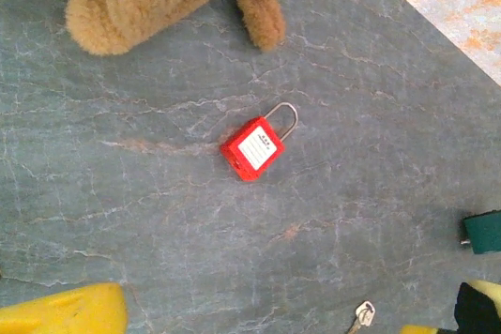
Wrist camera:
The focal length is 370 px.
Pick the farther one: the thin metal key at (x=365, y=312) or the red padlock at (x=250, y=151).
The thin metal key.

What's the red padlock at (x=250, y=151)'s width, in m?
0.039 metres.

